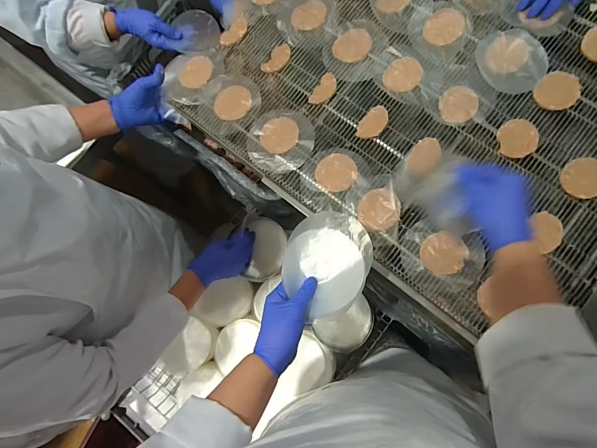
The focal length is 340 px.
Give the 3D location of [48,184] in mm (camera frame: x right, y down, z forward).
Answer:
(-378, -60, 514)

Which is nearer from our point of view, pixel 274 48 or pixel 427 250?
pixel 427 250

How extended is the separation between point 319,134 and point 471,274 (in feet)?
1.14

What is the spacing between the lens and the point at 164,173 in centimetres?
148.6

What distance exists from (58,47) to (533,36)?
36.56 inches

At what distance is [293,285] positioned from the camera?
0.48m

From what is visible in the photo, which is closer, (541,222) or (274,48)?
(541,222)

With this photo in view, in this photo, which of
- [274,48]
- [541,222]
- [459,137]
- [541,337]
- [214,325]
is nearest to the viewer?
[541,337]

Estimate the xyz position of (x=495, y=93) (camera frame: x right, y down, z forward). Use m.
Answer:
(0.339, -0.224, 0.585)

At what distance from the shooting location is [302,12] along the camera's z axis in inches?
26.44

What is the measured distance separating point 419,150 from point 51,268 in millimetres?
565

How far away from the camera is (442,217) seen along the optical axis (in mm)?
444

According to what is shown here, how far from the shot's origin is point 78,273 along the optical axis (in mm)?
474

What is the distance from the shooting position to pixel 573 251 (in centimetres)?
52.7

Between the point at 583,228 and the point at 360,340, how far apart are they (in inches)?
17.34

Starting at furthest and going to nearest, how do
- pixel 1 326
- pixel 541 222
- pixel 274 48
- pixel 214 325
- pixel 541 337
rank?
pixel 214 325 → pixel 274 48 → pixel 541 222 → pixel 1 326 → pixel 541 337

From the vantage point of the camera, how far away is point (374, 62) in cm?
63.0

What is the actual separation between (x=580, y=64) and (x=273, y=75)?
0.54 m

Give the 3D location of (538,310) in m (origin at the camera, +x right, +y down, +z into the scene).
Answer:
(0.251, 0.091, 0.356)

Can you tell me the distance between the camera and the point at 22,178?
48.6 centimetres

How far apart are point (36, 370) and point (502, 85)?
2.655ft

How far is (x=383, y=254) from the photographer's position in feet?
1.86

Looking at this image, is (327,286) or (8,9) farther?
(8,9)
